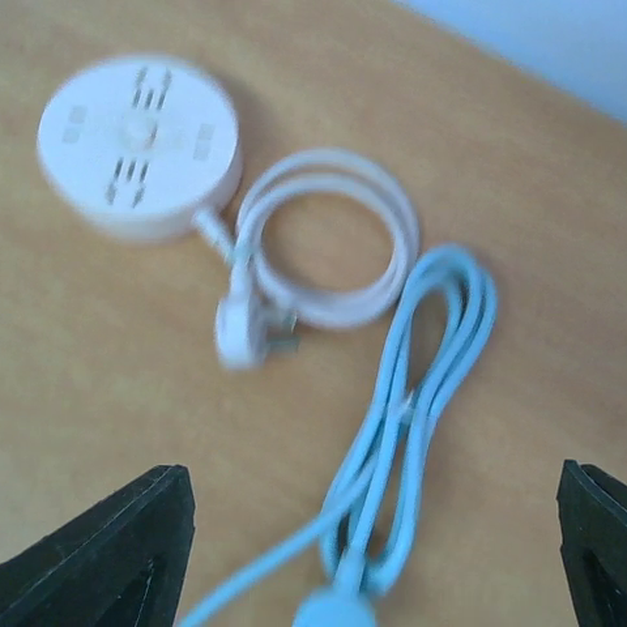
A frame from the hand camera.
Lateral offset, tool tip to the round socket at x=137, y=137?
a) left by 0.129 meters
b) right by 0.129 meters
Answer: a) left by 0.129 meters
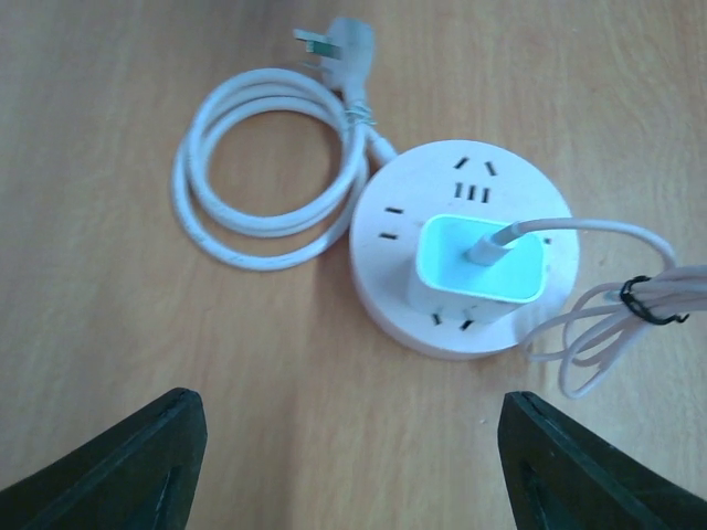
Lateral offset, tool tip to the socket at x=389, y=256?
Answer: Right by 0.015 meters.
